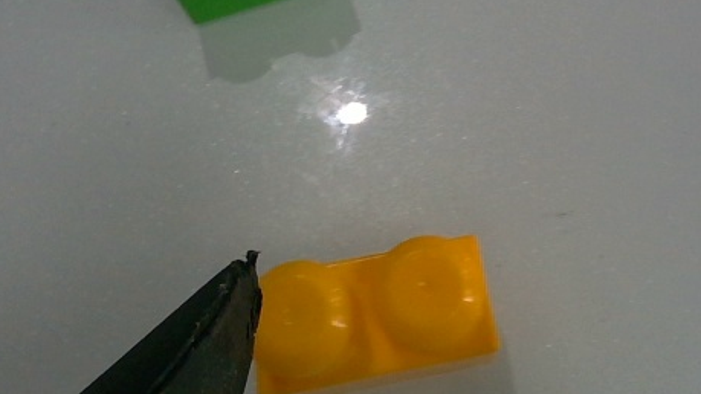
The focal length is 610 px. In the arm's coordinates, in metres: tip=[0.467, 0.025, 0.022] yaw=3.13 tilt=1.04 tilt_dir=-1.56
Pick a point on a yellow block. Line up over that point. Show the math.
Yellow block: pixel (376, 316)
Where the gripper would land: (475, 312)
Gap right in the picture ≈ -0.023 m
Gap up in the picture ≈ 0.000 m
Picture right, in the arm's axes = (cos(yaw), sin(yaw)) = (cos(3.13), sin(3.13)) = (-1.000, 0.012)
Picture up, in the arm's axes = (-sin(yaw), cos(yaw)) = (-0.012, -1.000)
Move = gap right × picture right + gap up × picture up = -0.023 × (-1.000, 0.012) + 0.000 × (-0.012, -1.000) = (0.023, 0.000) m
Goal = tip + move = (0.467, 0.025) + (0.023, 0.000) = (0.490, 0.025) m
Distance to move = √(0.023² + 0.000²) = 0.023 m
Lined up already (within 0.02 m)? 0.023 ≥ 0.02, so no
